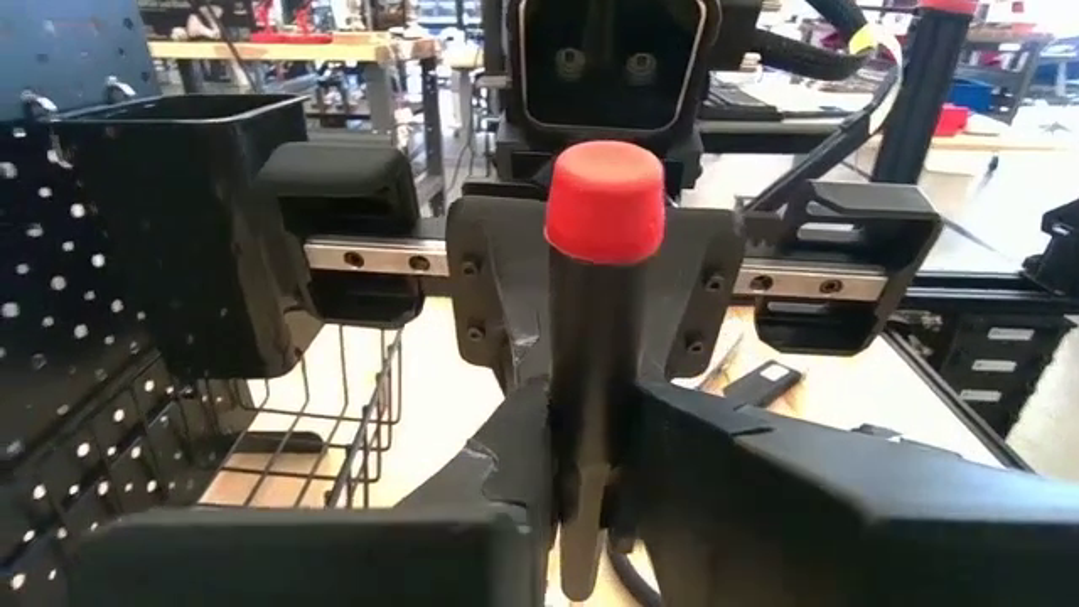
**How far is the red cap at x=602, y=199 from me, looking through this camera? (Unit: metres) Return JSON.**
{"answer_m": 0.069}

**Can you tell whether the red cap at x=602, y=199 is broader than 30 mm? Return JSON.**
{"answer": false}

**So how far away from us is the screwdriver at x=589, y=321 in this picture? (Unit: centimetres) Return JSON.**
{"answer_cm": 7.9}

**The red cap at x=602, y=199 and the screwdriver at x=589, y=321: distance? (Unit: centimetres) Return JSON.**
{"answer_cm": 1.8}

